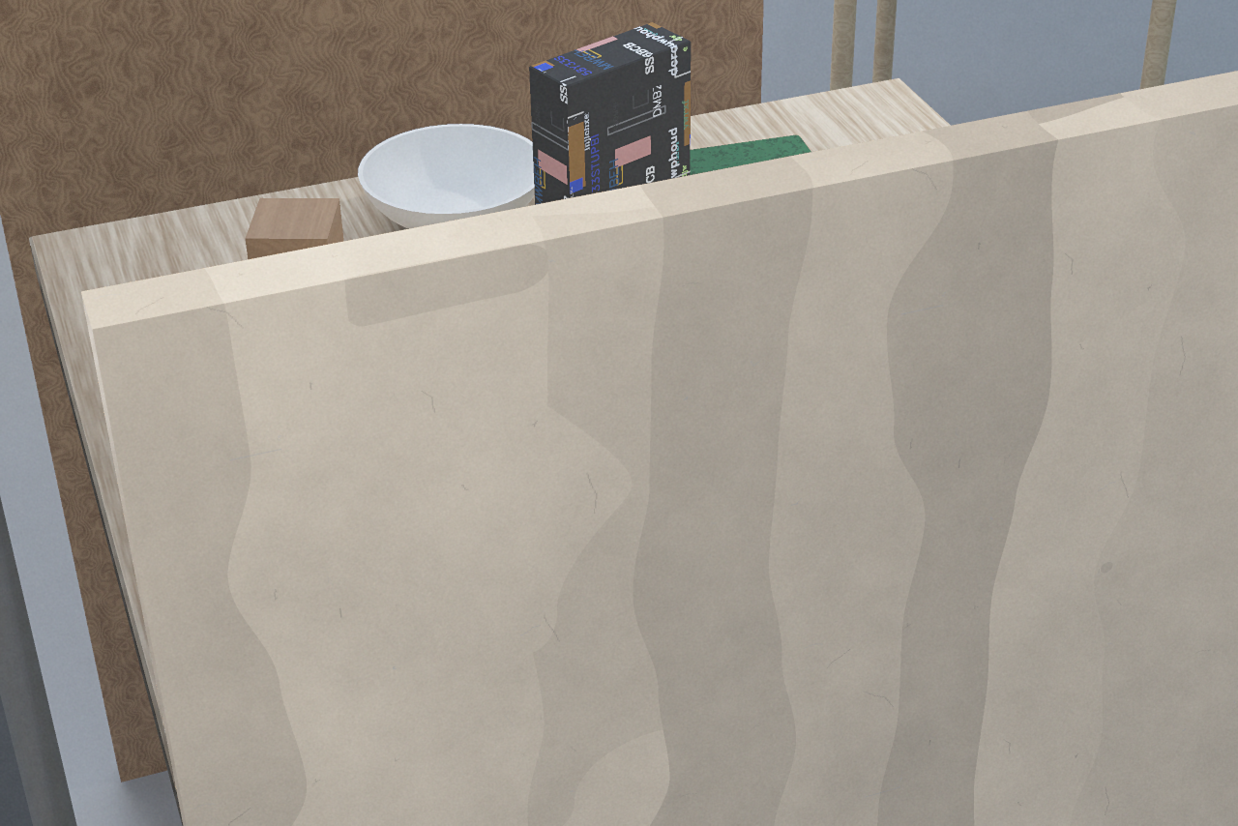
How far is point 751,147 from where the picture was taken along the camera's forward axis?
1377 millimetres

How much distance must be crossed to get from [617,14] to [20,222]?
0.515 meters

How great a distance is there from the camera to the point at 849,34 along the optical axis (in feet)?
8.442

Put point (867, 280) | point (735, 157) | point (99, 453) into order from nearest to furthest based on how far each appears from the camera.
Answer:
point (867, 280), point (99, 453), point (735, 157)

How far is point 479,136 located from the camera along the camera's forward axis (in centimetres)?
139.9

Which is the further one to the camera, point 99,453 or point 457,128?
point 457,128

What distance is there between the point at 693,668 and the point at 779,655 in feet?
0.102

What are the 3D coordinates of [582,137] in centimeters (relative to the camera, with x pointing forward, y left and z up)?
(116.6, 2.0, 15.5)

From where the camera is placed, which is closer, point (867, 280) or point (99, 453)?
point (867, 280)

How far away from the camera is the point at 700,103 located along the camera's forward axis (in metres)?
1.808

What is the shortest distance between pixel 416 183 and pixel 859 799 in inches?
29.05

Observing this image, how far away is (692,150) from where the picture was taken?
1375mm

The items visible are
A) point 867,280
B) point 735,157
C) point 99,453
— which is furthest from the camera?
point 735,157

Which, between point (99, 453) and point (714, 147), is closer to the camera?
point (99, 453)

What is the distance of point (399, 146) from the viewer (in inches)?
54.67

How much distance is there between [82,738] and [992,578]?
151.1 cm

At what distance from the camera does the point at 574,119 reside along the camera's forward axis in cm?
115.6

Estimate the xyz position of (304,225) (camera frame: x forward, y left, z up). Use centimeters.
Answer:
(126.2, 19.2, 11.4)

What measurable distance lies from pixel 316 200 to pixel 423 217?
2.66 inches

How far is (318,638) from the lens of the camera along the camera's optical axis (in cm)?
62.2

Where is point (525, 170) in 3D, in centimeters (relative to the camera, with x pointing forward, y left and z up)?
(137.7, 6.2, 16.1)

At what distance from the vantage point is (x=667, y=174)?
1.224 m

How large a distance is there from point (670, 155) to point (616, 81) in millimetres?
72
